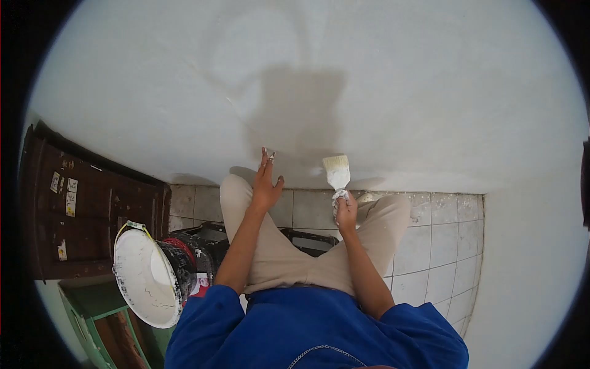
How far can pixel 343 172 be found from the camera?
496 mm

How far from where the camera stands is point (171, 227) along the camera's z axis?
96.4 cm

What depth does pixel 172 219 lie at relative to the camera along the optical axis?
0.973 m

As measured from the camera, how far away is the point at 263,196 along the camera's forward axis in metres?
0.480

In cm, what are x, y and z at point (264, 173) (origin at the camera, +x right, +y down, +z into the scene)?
(-11.8, -2.5, 49.8)

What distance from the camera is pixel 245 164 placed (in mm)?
644

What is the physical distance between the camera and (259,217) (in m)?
0.468

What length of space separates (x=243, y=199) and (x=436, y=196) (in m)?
1.270

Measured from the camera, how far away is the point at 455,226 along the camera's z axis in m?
1.088

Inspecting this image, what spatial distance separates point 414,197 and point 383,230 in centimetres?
75.6

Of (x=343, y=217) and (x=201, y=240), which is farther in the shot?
(x=201, y=240)

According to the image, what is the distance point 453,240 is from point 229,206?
1.476 meters

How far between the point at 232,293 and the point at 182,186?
0.968 meters

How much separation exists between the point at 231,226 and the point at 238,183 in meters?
0.128

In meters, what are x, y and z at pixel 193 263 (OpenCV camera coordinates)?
(-0.385, 0.269, 0.507)

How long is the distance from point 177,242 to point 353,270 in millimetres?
583

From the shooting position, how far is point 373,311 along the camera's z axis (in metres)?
0.341

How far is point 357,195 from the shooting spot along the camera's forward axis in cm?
109.4

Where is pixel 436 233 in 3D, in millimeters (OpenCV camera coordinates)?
(897, 354, 1059)
